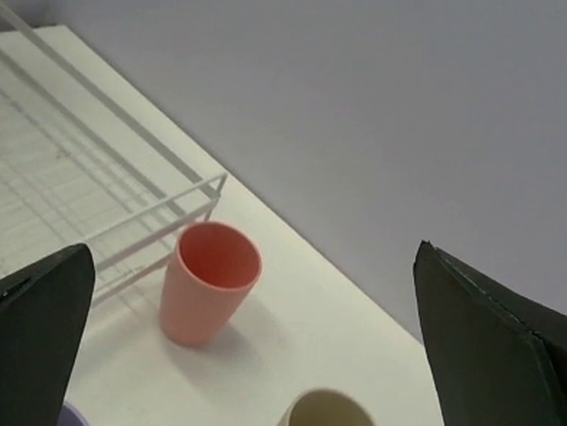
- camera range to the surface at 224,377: 53.3 centimetres.
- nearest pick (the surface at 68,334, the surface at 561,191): The surface at 68,334.
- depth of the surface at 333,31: 58.7 centimetres.
